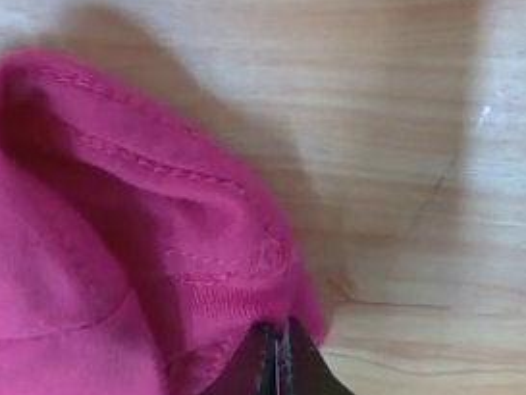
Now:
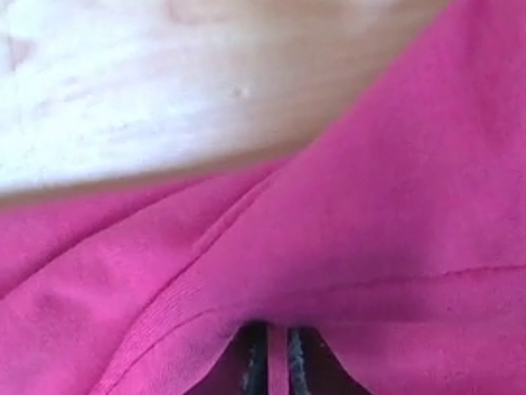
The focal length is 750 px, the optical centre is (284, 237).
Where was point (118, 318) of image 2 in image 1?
out of view
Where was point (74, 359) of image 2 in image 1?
out of view
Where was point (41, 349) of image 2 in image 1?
out of view
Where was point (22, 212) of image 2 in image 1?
out of view
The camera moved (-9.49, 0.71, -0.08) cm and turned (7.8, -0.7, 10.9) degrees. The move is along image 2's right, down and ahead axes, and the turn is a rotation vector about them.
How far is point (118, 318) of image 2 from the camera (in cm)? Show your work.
Same point in image 1: out of view, so can't triangulate
Depth by eye ≈ 13.9 cm
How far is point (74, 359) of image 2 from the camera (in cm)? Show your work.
Same point in image 1: out of view, so can't triangulate
Depth by eye ≈ 14.2 cm
